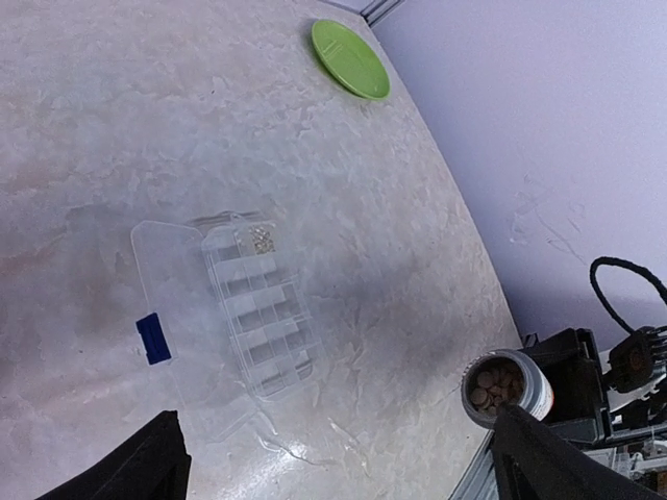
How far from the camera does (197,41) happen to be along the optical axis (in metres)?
0.313

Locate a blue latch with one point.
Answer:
(152,338)

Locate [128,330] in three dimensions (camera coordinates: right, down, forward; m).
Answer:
(-0.127, 0.049, 0.200)

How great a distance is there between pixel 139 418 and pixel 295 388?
0.396 ft

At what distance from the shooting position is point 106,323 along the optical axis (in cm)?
19.2

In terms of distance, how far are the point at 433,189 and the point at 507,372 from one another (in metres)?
0.381

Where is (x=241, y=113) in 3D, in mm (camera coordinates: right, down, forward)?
(-88, -130, 323)

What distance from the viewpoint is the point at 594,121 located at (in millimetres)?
485

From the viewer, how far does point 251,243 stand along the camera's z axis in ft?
0.929

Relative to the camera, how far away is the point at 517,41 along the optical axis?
0.523 meters

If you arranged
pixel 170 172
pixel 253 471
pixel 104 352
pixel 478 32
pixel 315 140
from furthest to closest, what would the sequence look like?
pixel 478 32 > pixel 315 140 > pixel 170 172 > pixel 253 471 > pixel 104 352

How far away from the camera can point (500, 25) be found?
531 millimetres

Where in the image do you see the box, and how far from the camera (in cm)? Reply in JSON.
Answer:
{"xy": [255, 304], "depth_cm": 27.0}

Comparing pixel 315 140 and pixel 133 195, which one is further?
pixel 315 140

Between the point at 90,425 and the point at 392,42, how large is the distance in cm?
78.1

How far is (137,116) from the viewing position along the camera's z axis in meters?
0.247

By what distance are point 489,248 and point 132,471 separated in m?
0.704

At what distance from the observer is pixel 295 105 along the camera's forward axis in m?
0.379

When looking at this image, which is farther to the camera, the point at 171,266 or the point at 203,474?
the point at 171,266
